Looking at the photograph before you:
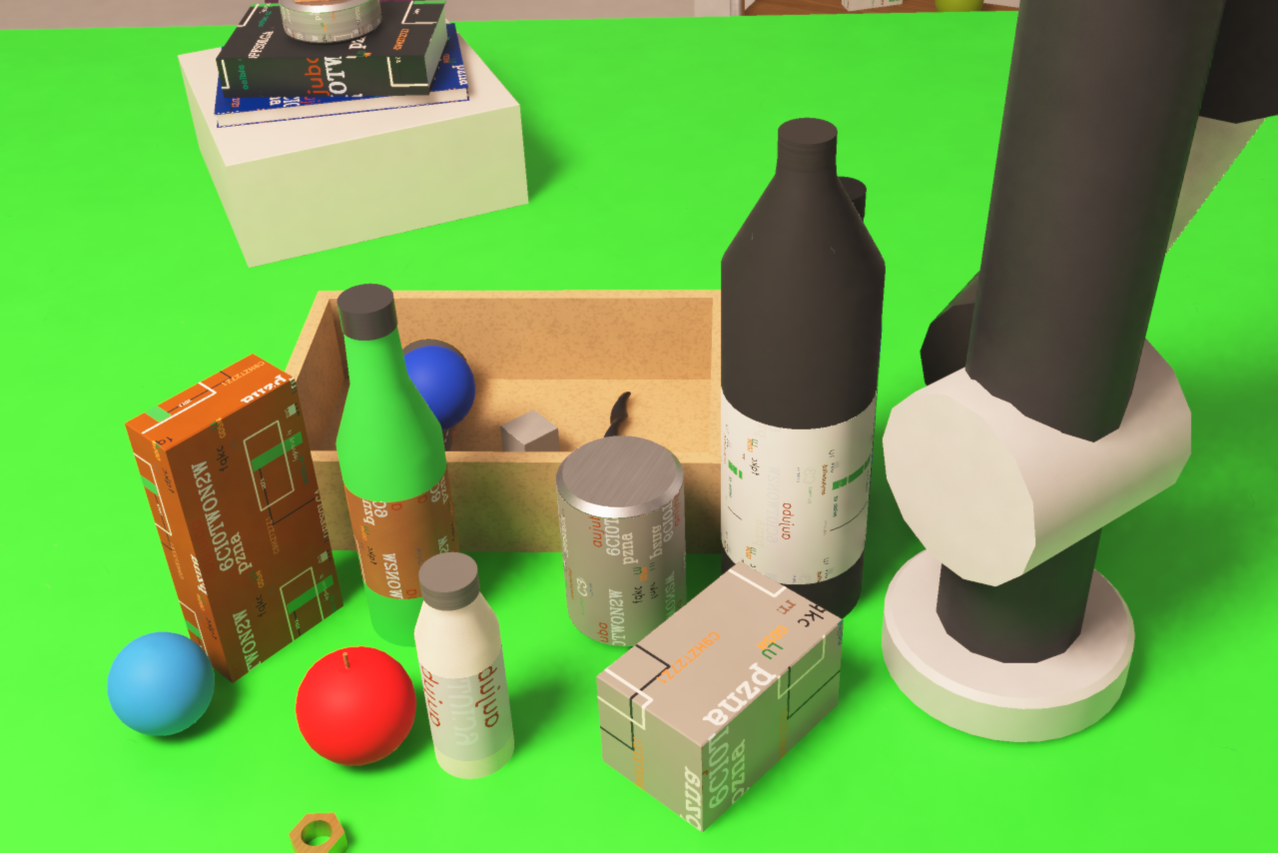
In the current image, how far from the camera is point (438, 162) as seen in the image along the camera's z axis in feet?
4.215

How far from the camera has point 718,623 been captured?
0.814 meters

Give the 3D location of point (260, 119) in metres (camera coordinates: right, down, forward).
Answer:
(-0.323, -0.262, 1.271)

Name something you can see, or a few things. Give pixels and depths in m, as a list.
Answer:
- book (339, 67): 1.262 m
- bottle (800, 377): 0.789 m

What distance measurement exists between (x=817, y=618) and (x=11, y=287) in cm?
80.1

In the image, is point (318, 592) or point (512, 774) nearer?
point (512, 774)

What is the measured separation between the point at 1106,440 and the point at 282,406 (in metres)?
0.441

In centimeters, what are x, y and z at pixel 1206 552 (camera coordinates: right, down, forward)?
(36.1, 8.0, 94.7)

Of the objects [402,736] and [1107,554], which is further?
[1107,554]

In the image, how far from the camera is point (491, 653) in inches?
30.62

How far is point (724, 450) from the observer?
860 millimetres

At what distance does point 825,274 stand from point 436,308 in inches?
15.97

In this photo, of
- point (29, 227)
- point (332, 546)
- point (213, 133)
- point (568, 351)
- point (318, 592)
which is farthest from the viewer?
point (29, 227)

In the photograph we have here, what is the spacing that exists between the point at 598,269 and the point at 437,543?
17.28 inches

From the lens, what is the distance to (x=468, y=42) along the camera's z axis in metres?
1.641

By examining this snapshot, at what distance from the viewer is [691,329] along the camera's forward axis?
1085 mm

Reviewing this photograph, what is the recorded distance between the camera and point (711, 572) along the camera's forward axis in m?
0.948

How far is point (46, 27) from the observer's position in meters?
3.721
